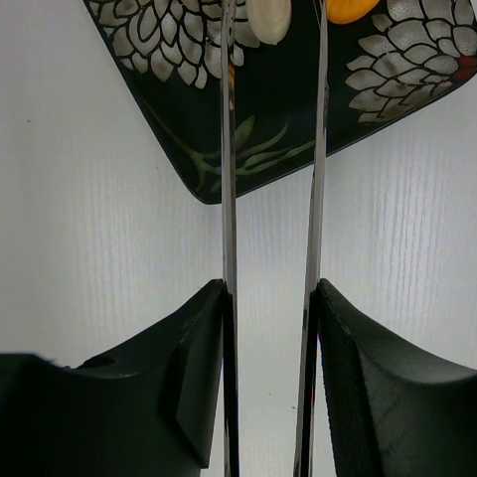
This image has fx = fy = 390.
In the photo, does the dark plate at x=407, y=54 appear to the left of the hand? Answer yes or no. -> no
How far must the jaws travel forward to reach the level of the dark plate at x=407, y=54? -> approximately 0.151 m
